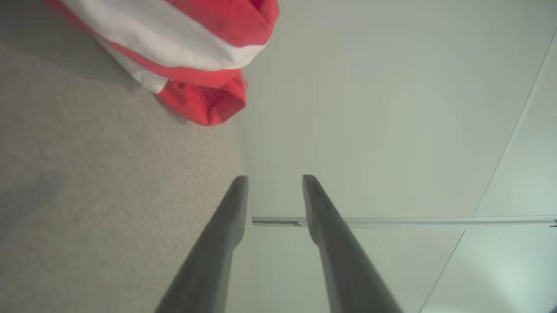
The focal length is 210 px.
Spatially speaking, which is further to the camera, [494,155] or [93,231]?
[494,155]

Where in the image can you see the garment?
[196, 48]

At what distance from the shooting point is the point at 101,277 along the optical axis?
13.5cm

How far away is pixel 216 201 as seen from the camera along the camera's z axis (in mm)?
318

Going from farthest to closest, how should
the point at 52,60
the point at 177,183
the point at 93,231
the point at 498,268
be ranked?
the point at 498,268, the point at 177,183, the point at 93,231, the point at 52,60

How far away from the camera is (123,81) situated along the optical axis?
0.499 feet

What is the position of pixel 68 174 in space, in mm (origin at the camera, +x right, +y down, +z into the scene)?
(-118, 4, 117)

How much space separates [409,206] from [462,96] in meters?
0.43

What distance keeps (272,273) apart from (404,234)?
2.212ft

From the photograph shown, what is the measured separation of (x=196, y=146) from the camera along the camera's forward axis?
259 millimetres

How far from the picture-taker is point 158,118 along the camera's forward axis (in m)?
0.19

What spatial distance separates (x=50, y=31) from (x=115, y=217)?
11.5cm

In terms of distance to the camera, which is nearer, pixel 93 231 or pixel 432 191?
pixel 93 231

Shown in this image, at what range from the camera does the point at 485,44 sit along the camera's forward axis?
0.56m

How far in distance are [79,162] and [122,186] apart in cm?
3.4

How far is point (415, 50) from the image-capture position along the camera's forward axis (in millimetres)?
595

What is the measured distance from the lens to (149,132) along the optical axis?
0.590 ft

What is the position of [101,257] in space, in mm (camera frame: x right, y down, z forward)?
(-115, 60, 136)
